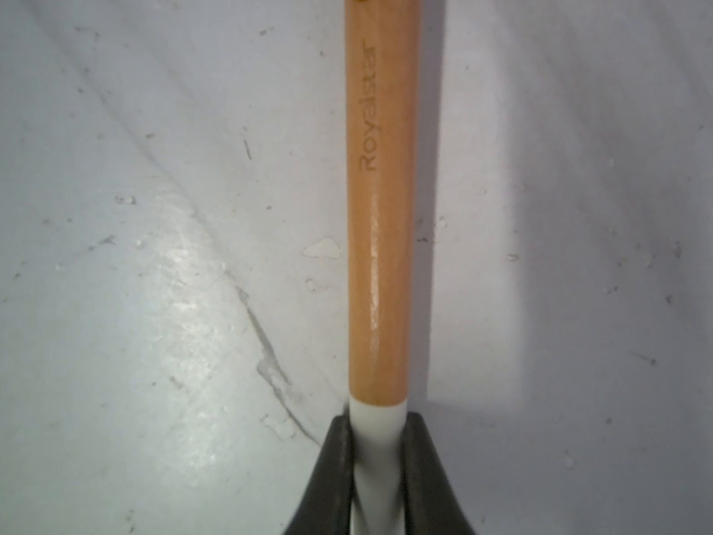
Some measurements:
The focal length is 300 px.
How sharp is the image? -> Slightly soft and blurry.
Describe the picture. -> A tan rod marked "Royalstar" with a white section lies on a scuffed, pale surface, with dark gripper jaws on either side of it at the bottom.
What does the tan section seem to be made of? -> It looks like smooth, finished wood.
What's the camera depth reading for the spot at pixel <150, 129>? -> 9.4cm.
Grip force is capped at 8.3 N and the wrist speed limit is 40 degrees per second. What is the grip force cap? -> The grip force is capped at 8.3 N.
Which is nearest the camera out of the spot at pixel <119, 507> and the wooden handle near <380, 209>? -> The wooden handle near <380, 209>.
